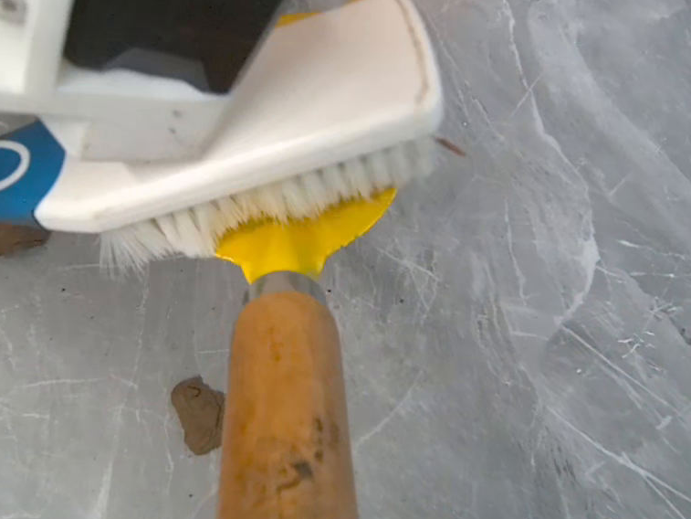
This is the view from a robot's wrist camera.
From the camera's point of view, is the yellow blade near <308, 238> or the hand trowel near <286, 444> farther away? The yellow blade, I'd say.
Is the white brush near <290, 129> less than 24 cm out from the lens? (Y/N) Y
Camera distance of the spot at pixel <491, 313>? Around 30.3 cm.
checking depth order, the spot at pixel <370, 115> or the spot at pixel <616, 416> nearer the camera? The spot at pixel <370, 115>.
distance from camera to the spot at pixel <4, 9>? The camera is 8.3 cm from the spot at pixel <4, 9>.
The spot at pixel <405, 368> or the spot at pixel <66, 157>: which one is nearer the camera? I'd say the spot at pixel <66, 157>.
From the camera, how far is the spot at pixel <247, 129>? The camera is 12.5 cm from the spot at pixel <247, 129>.
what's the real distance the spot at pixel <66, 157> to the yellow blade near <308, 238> ~5.6 cm
